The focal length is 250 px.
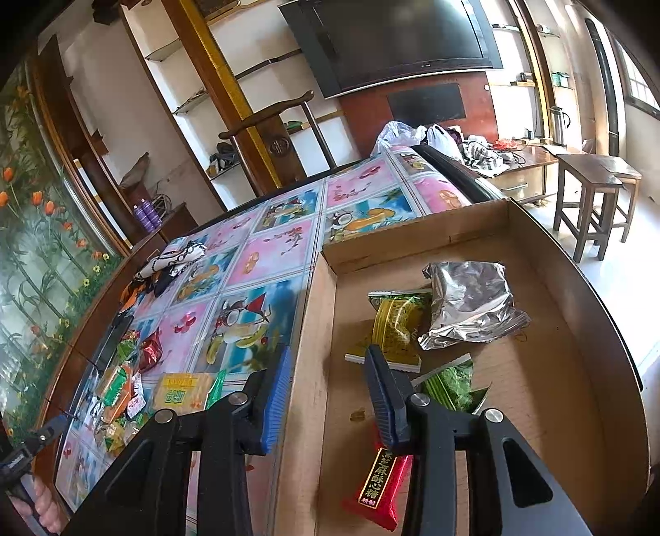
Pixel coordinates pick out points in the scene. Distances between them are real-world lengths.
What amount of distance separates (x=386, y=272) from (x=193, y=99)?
5.213ft

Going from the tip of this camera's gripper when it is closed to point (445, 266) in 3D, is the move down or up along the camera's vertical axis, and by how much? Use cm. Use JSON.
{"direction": "up", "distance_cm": 5.1}

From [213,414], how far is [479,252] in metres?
0.241

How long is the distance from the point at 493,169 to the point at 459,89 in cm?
62.9

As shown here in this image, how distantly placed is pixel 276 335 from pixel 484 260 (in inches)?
8.39

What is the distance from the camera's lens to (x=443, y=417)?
0.065 metres

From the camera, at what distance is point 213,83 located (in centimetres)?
100.8

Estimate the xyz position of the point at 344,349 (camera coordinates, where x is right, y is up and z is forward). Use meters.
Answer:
(0.015, -0.053, 0.203)

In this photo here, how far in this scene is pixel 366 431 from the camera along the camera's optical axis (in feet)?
0.474

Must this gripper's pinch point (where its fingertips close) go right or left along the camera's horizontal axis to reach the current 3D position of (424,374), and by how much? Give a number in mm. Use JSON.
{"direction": "right", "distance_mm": 64}

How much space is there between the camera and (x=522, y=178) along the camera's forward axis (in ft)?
3.576

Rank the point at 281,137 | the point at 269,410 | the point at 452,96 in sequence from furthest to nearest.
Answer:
the point at 452,96 → the point at 281,137 → the point at 269,410

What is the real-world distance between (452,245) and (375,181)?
236 mm

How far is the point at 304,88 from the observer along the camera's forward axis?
1162mm

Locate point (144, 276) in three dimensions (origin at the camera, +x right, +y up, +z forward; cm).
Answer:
(-43.1, 1.9, 49.2)

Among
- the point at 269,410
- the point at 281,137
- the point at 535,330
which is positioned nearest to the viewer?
the point at 269,410

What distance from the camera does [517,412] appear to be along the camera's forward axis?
0.346 feet

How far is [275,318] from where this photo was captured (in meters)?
0.265

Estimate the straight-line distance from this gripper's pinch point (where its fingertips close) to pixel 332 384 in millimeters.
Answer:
66

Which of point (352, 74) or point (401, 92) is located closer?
point (352, 74)

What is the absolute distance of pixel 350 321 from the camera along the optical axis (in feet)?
0.724

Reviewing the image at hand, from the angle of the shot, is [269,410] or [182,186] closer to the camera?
[269,410]

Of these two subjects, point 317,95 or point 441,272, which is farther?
point 317,95

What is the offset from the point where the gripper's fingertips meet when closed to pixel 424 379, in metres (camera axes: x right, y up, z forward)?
(0.061, -0.023, 0.015)

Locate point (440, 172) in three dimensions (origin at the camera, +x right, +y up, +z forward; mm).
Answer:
(192, 189, 365)

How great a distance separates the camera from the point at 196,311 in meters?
0.340

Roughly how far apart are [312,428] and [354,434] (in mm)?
28
